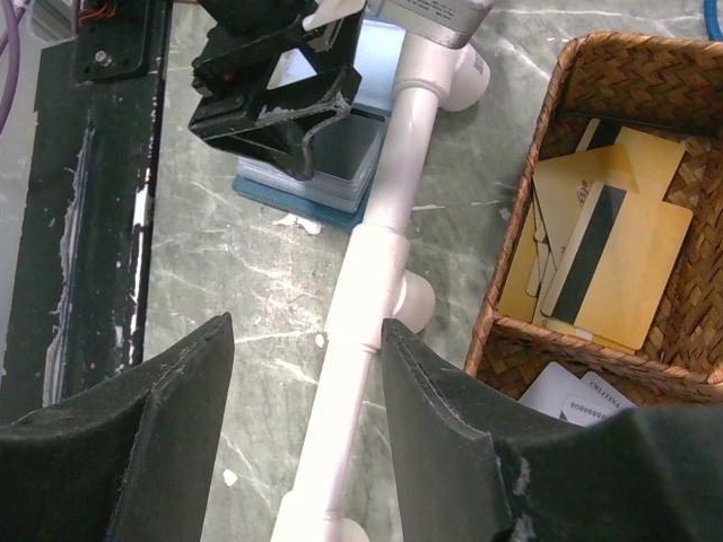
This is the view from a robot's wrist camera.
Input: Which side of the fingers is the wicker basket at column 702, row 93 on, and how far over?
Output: Right by 20 cm.
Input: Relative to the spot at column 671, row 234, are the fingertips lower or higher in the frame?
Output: Lower.
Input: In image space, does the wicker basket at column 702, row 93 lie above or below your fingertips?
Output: Above.
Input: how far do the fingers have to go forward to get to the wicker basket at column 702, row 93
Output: About 15 cm.
